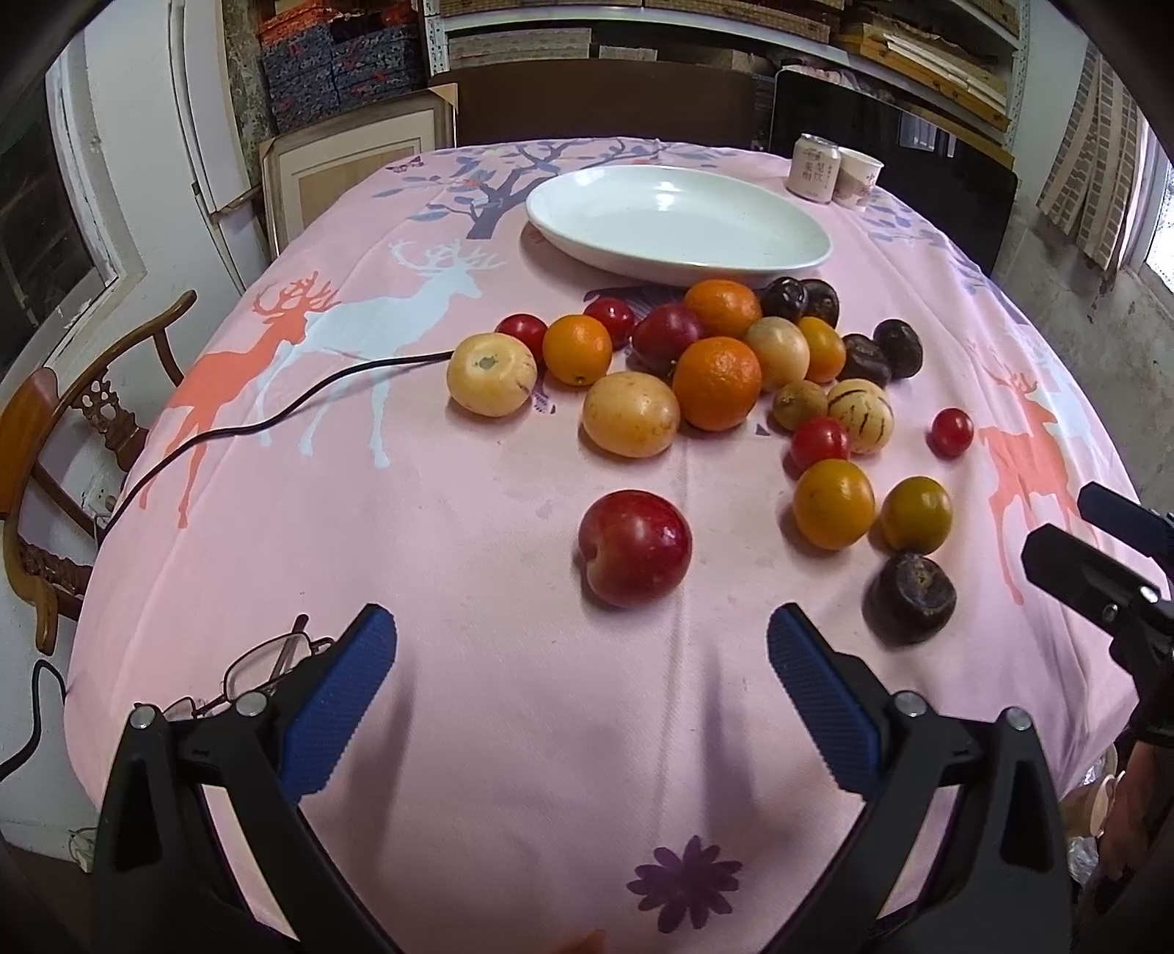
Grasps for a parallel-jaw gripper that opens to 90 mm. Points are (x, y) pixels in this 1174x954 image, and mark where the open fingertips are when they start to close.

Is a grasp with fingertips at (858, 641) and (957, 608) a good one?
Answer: Yes

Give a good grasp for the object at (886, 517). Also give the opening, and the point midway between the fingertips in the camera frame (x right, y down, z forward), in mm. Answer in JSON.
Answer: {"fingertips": [[877, 492], [930, 655]], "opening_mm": 84, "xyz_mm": [144, 37, 160]}

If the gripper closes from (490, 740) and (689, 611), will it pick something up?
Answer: No

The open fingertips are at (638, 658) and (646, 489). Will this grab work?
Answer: Yes

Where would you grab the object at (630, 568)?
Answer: [[550, 547], [711, 581]]

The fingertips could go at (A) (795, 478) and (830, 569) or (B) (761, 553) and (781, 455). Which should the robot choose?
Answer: A

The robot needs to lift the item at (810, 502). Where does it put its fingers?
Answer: [[771, 479], [872, 563]]

